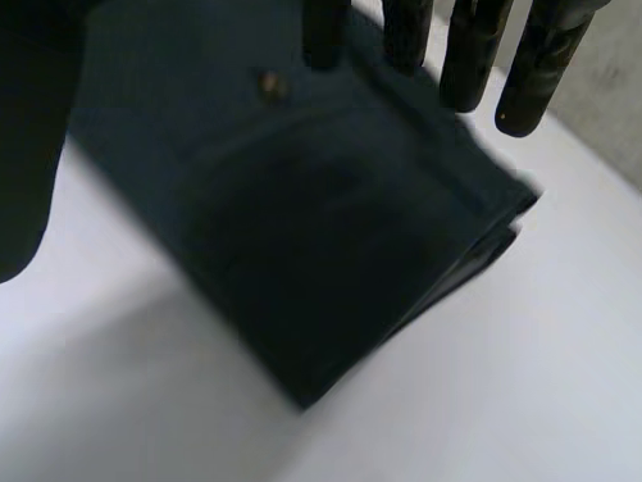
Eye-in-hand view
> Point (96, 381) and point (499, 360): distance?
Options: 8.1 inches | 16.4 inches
8.1 inches
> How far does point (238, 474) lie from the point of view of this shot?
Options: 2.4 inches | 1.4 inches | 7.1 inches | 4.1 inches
7.1 inches
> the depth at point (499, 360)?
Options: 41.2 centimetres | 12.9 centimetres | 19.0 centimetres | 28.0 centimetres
28.0 centimetres
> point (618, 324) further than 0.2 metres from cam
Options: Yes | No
Yes
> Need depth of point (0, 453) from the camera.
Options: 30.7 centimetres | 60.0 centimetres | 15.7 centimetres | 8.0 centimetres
15.7 centimetres
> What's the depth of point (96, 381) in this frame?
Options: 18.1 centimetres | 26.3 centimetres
18.1 centimetres
